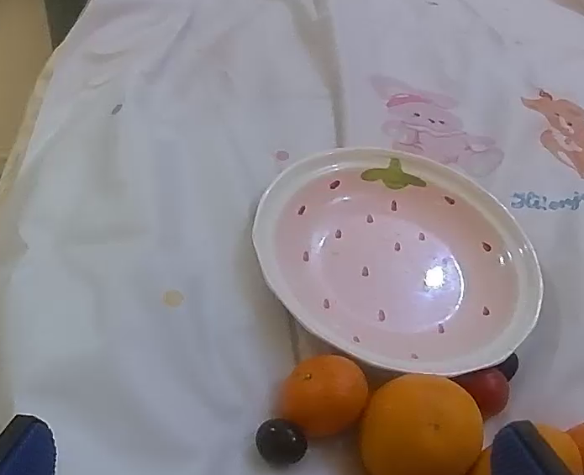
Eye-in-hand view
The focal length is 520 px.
The depth gap between the surface at (335, 364) and the farther surface at (471, 261) is 0.104 meters.
The surface at (527, 131) is at a depth of 0.473 meters.
From the viewpoint of this photo, the surface at (136, 403) is 0.235 meters away.
Looking at the surface at (155, 230) and the surface at (35, 79), the camera sits closer to the surface at (155, 230).
The picture puts the surface at (40, 213) at a depth of 0.329 meters.
